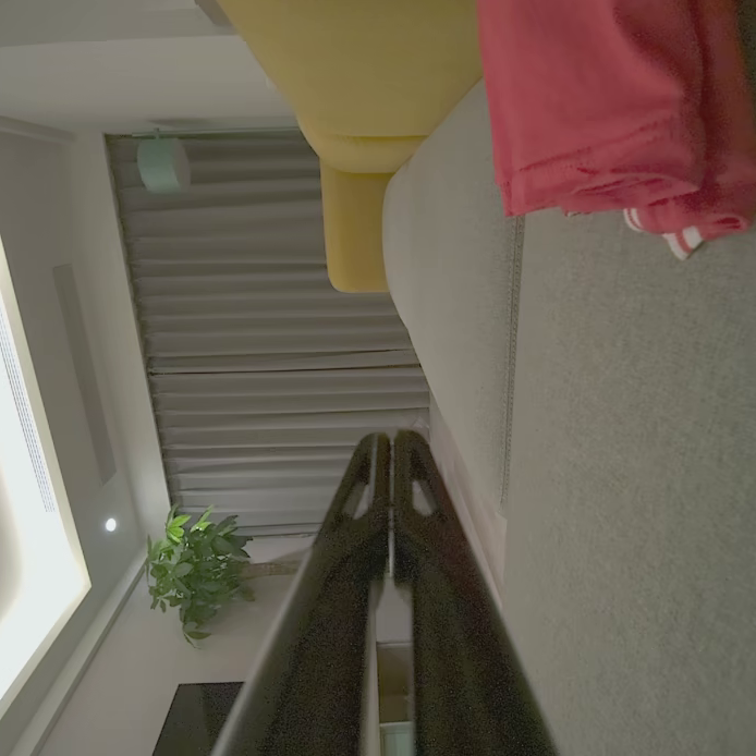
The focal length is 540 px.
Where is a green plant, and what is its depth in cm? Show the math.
Pixel: (198, 558)
Edge pixels: (149, 580), (242, 572)
Span in pixels = sqrt((242 - 149)^2 + (580 - 572)^2) = 93 px
Physical span ≈ 58.0 cm
Depth = focal length * physical span / span in pixels = 540 * 58.0 / 93 = 336.8 cm
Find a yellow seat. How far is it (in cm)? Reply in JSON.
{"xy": [358, 35], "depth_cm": 58.7}
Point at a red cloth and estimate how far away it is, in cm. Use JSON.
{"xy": [620, 100], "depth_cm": 14.9}
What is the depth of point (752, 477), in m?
0.15
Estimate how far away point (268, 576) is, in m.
3.84
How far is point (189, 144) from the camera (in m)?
3.37
